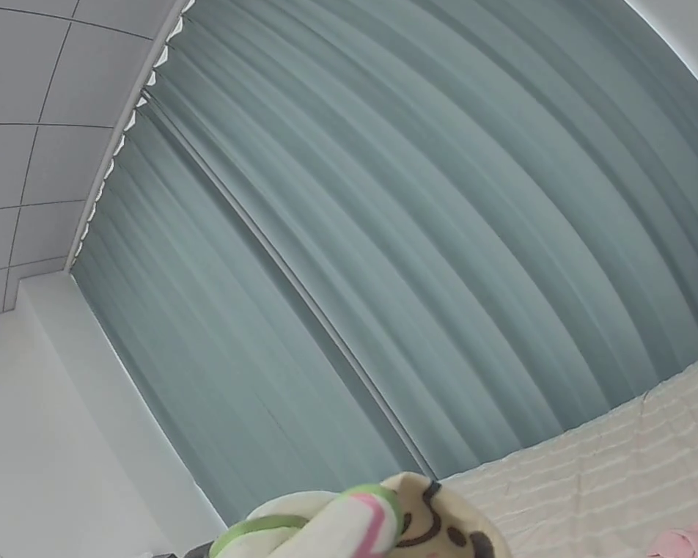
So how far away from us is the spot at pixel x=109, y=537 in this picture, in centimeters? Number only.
181.8
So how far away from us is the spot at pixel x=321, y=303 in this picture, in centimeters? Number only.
171.8
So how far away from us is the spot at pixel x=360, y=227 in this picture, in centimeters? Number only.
160.0
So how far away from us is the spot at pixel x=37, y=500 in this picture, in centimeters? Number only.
162.8
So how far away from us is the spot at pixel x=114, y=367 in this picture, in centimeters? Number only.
240.5
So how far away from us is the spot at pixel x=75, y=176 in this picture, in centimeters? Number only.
205.3
